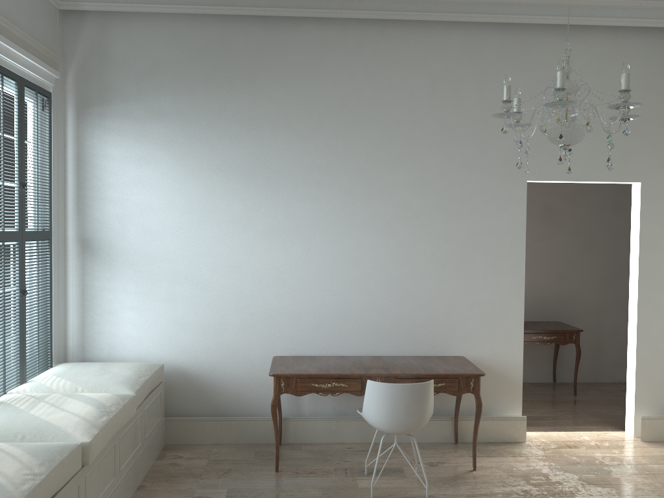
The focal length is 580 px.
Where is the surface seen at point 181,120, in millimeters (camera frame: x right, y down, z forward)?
(-1120, -955, 4289)

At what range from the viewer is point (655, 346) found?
178 inches

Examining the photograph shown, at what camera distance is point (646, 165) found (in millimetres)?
4469

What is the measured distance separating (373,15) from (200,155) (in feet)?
5.39

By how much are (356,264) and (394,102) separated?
1.26 m

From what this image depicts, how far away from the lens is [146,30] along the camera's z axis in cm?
425

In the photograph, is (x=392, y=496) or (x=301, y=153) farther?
(x=301, y=153)

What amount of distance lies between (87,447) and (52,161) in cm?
226

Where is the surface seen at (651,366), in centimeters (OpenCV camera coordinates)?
(251, 92, 453)

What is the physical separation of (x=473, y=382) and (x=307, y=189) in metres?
1.83

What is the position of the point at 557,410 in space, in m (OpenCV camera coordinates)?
(2.04, 1.46, 5.20)

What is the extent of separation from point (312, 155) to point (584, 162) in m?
2.10

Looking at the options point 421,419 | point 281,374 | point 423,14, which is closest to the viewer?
point 421,419

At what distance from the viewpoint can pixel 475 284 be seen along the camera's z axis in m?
4.44

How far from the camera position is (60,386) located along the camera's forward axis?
3.52m

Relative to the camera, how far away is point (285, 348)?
4.38 meters

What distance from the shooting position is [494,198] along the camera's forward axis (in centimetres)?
442

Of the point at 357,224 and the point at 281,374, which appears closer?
the point at 281,374

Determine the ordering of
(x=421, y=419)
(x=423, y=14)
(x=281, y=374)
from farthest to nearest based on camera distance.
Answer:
(x=423, y=14)
(x=281, y=374)
(x=421, y=419)

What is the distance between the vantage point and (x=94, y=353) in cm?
431

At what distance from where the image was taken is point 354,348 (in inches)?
174

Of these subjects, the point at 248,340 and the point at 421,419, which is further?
the point at 248,340

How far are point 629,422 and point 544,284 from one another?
1831 millimetres
